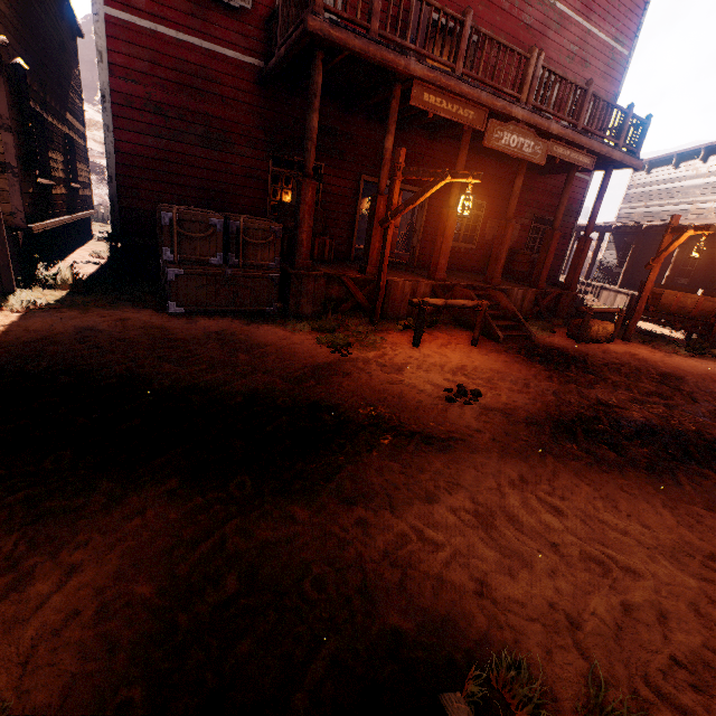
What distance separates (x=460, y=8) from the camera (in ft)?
31.2

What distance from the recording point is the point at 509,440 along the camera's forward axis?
3959mm

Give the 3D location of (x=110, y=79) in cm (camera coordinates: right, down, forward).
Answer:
(-482, -540, 696)

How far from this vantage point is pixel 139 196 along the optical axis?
783 cm

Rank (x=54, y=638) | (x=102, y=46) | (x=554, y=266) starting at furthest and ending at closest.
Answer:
1. (x=554, y=266)
2. (x=102, y=46)
3. (x=54, y=638)

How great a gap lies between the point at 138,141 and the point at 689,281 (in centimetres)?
1975

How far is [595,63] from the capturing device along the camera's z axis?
12227 millimetres

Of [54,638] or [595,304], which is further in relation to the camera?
[595,304]

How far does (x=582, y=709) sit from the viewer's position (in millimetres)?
1632

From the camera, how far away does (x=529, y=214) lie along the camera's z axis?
13.4 m

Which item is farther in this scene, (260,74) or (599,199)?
(599,199)

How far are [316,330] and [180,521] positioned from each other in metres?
4.68

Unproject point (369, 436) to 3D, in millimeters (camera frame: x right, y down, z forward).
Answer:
(119, 800, 3633)

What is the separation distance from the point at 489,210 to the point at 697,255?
606cm

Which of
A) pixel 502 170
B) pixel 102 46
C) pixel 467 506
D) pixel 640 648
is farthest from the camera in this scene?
pixel 502 170

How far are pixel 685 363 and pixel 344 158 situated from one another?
32.7 feet

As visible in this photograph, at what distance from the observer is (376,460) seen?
3289 millimetres

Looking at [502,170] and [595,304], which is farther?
[595,304]

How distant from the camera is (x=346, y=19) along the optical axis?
5766 mm

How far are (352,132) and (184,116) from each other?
4.06 metres

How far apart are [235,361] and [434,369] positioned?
119 inches

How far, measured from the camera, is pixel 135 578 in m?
1.96

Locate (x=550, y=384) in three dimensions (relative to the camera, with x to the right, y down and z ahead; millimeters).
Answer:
(3159, 430, 5859)
